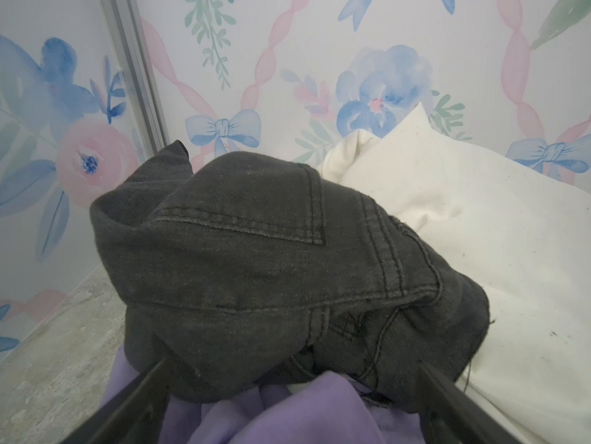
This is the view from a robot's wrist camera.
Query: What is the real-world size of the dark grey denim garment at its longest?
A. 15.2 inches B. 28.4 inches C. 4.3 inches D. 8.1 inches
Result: D
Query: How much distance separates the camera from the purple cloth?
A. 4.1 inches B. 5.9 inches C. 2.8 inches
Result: A
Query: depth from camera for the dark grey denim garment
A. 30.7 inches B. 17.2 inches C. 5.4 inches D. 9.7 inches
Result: C
